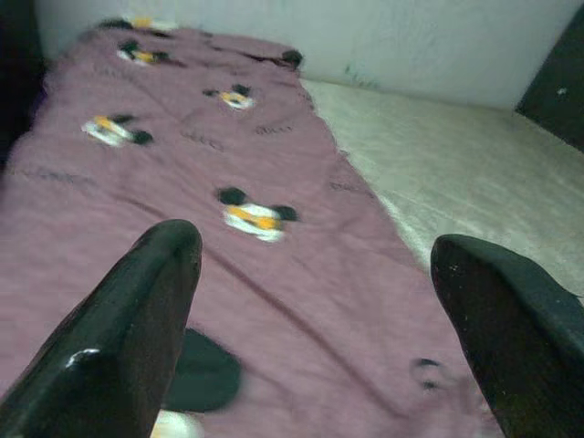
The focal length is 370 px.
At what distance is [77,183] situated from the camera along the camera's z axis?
0.584 metres

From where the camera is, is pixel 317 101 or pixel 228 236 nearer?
pixel 228 236

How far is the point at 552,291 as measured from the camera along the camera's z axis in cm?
6.6

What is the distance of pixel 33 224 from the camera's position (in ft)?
1.640

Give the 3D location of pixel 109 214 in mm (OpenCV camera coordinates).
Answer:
(-269, -6, 541)

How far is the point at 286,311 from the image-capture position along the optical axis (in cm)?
47.3

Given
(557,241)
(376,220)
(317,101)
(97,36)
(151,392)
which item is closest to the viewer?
(151,392)

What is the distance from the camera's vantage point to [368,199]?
733 mm

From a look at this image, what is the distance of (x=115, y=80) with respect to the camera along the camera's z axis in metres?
0.858

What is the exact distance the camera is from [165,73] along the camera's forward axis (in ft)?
3.112

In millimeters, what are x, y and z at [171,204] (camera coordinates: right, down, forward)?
(-192, -22, 583)

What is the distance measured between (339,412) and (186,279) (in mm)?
361

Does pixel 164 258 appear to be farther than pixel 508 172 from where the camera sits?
No

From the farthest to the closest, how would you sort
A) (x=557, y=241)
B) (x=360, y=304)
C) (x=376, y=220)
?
(x=557, y=241) → (x=376, y=220) → (x=360, y=304)

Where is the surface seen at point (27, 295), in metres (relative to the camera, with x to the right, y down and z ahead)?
(-0.299, 0.086, 0.419)

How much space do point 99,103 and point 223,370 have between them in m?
0.642

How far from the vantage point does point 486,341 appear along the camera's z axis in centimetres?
7.6

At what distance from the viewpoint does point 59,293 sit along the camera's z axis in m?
0.429

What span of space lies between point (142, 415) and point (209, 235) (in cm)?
48.7

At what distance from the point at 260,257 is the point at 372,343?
0.190m

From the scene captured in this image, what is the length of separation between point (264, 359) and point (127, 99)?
66.0 cm

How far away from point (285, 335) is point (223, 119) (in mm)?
562

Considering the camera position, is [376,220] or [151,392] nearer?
[151,392]
